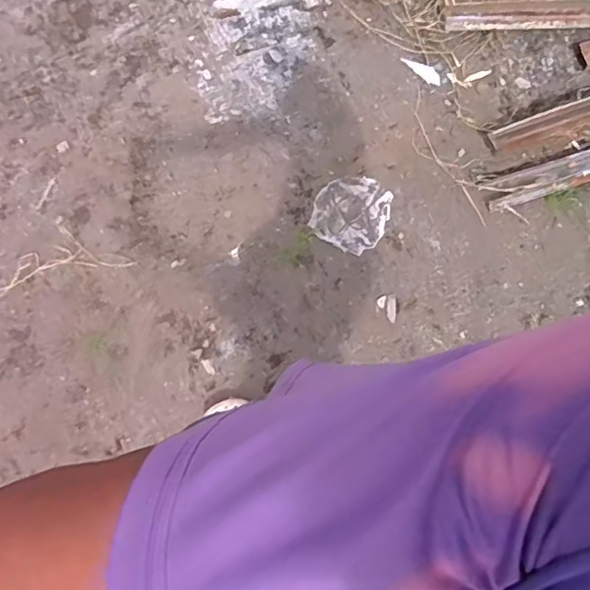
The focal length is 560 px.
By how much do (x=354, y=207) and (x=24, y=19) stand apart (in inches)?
46.83

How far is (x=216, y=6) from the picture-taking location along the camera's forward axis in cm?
159.0

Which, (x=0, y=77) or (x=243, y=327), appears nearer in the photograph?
(x=243, y=327)

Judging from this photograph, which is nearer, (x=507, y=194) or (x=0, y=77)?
(x=507, y=194)

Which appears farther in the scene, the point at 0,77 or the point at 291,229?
the point at 0,77

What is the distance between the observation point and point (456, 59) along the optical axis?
5.047 ft

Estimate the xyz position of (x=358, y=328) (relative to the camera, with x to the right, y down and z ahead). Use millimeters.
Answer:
(168, 81, 1446)

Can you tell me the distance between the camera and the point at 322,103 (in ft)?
5.08

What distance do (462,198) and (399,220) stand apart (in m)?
0.19

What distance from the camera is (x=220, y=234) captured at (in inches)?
59.46

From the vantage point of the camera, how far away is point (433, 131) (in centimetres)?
151.4

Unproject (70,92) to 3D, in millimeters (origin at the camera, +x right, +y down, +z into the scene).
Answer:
(-652, -598, 1639)

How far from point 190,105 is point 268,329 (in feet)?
2.22

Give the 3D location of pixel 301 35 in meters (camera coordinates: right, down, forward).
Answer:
(0.020, -0.766, 1.561)

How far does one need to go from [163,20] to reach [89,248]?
710 mm

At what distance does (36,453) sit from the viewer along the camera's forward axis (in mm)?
1502

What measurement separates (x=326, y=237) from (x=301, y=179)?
0.18m

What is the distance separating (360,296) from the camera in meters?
1.45

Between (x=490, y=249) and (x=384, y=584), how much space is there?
54.33 inches

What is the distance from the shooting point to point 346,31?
1.56 metres

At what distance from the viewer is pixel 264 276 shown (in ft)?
4.86
